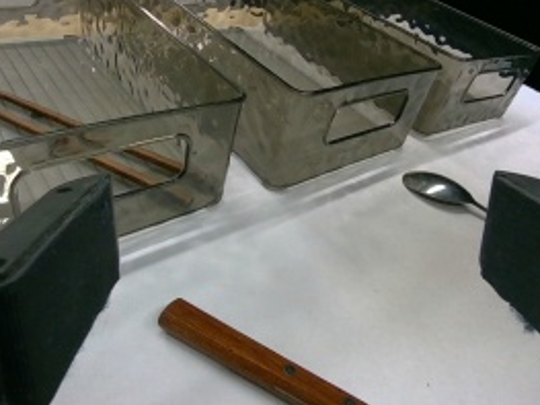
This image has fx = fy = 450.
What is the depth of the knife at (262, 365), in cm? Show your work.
True span ≈ 1.6 cm
Edge pixels: (252, 384), (271, 350)
Span in pixels = √((271 - 252)² + (384 - 350)²) = 39 px
Distance = focal length · true span / span in pixels = 450 · 1.6 / 39 = 18.5 cm
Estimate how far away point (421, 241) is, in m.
0.291
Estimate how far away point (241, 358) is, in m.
0.190
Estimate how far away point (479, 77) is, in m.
0.387
